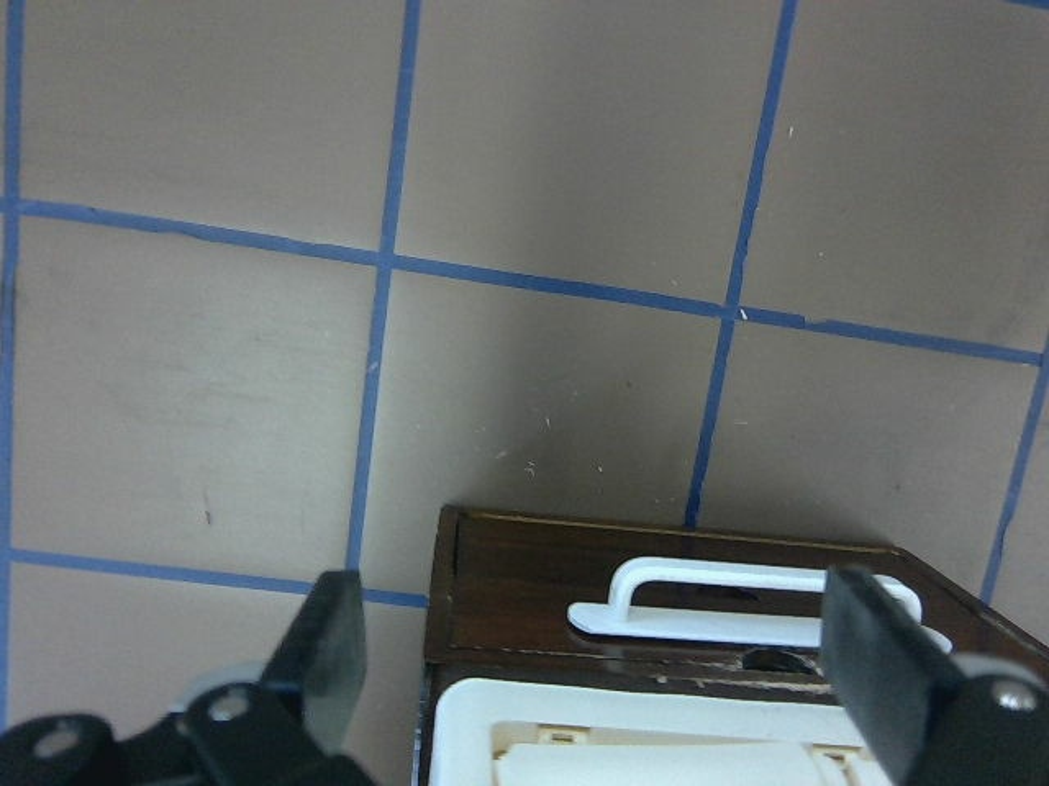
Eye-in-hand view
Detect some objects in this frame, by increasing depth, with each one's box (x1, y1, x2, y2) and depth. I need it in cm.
white plastic container: [429, 680, 890, 786], 31.0 cm
white plastic handle: [569, 557, 923, 648], 38.5 cm
dark brown wooden box: [418, 508, 1049, 784], 42.3 cm

